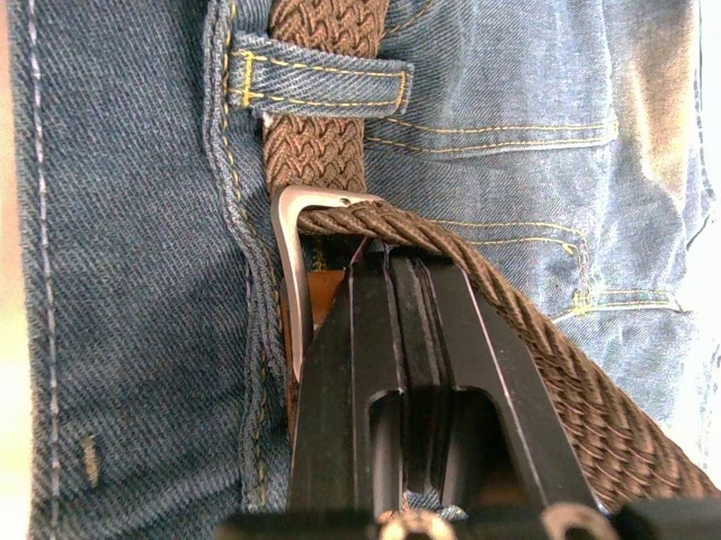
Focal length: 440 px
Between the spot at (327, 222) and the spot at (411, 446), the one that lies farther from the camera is the spot at (327, 222).
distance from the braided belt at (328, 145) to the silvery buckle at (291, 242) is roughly 2.8 centimetres
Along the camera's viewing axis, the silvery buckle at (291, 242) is 9.1 centimetres out.
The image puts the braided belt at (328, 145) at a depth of 10.4 centimetres.
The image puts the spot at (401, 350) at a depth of 6.5 centimetres.
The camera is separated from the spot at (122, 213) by 8.0 centimetres.
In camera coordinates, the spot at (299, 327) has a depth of 8.8 centimetres.
